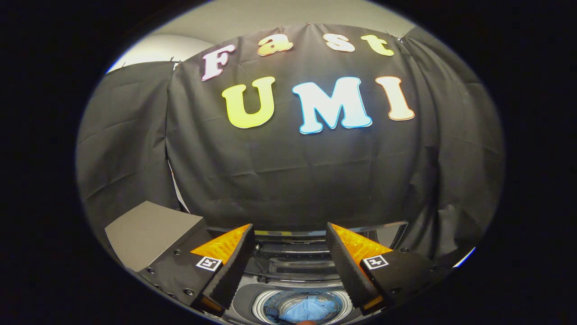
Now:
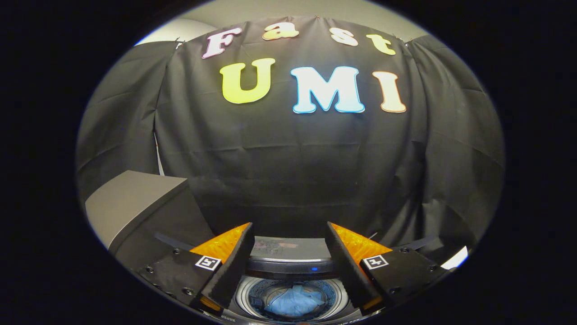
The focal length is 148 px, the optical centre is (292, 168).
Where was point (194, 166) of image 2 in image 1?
[211, 191]
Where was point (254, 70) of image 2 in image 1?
[256, 91]
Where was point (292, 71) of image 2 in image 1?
[293, 89]
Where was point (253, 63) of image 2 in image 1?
[253, 83]
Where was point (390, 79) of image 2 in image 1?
[393, 84]
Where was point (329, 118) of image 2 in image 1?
[337, 136]
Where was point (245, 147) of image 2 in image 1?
[257, 171]
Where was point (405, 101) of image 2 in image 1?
[412, 106]
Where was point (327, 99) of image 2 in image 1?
[333, 115]
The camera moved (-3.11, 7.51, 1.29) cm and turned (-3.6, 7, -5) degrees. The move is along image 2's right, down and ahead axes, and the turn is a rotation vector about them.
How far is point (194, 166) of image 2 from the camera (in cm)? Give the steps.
Match in image 1: (211, 191)
Lens distortion: too large to triangulate
Depth ~ 74.5 cm
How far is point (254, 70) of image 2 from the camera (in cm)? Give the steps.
Match in image 1: (256, 91)
Lens distortion: too large to triangulate
Depth ~ 61.8 cm
